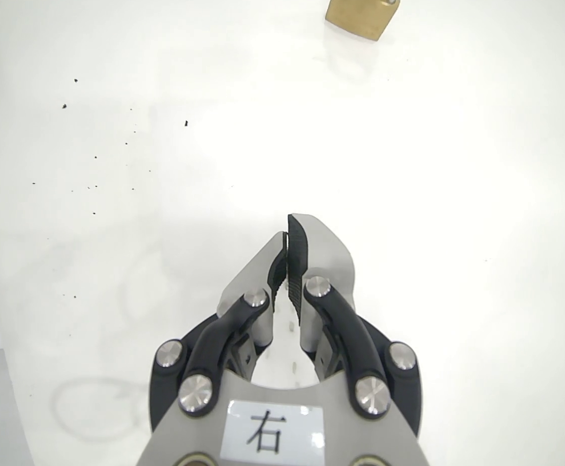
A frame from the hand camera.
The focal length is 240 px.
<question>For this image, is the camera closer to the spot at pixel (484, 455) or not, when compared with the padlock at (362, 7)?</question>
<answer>nope</answer>
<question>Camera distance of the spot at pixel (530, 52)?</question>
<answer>around 18.7 cm</answer>
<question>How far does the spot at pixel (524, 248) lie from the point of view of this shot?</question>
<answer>around 18.9 cm</answer>
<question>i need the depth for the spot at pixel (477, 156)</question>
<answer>around 18.4 cm</answer>
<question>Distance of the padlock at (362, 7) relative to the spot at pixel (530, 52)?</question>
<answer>around 16.9 cm</answer>
